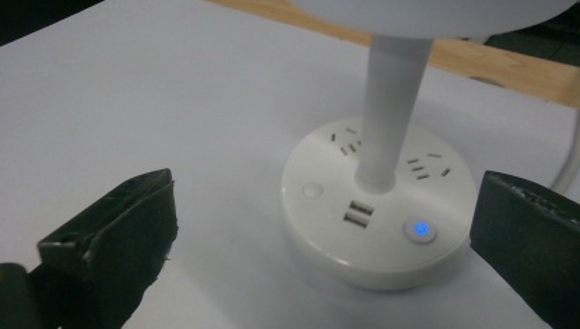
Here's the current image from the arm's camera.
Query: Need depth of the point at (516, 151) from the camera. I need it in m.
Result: around 0.225 meters
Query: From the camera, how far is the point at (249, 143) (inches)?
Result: around 10.0 inches
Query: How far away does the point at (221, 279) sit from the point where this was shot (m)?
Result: around 0.185 meters
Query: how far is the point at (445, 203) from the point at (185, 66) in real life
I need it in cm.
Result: around 29.7 centimeters
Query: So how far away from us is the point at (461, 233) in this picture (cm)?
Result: around 15.8 centimeters
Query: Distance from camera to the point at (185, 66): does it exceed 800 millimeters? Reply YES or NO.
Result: NO
